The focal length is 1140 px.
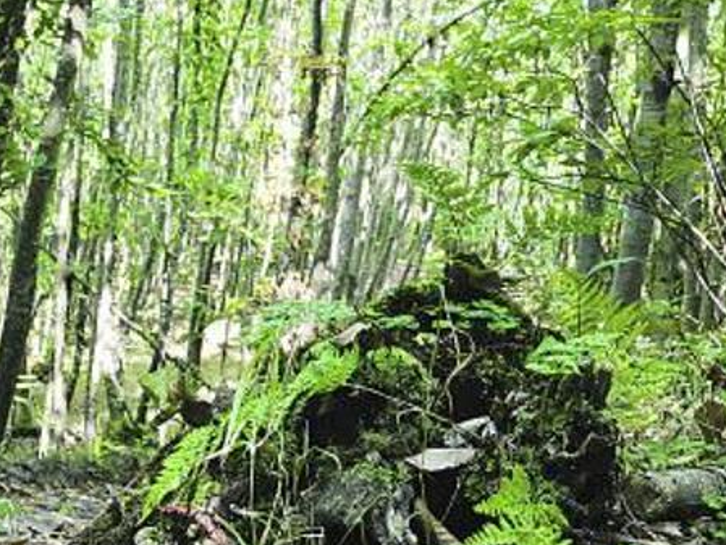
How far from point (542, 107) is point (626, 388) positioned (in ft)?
7.48

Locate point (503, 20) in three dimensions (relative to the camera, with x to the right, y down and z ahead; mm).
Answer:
(913, -1635, 7418)

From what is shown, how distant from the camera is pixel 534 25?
5513mm

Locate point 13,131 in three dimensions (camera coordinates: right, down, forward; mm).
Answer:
(-2333, -939, 7691)

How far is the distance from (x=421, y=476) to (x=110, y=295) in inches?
348

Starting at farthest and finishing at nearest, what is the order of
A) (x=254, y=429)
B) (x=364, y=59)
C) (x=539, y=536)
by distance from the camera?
1. (x=364, y=59)
2. (x=254, y=429)
3. (x=539, y=536)

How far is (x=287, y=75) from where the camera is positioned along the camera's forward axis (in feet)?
43.2

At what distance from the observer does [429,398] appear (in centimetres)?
326

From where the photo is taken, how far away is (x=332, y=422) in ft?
11.1

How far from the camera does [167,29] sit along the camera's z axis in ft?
52.2

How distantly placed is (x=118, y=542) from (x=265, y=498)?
1.59 ft

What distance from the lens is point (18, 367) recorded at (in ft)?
26.2

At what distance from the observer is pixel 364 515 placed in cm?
297

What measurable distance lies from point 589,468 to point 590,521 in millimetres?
152

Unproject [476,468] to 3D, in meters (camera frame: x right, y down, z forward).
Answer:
(0.31, 0.54, 3.12)

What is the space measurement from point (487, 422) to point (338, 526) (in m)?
0.56

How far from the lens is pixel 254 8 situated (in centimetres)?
1717

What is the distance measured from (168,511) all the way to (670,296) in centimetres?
736

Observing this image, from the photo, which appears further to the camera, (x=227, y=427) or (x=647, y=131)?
(x=647, y=131)

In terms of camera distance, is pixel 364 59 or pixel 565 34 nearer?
pixel 565 34

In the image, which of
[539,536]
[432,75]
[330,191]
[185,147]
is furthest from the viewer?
[185,147]

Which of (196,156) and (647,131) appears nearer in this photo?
(647,131)

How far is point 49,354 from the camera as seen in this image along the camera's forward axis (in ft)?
49.7
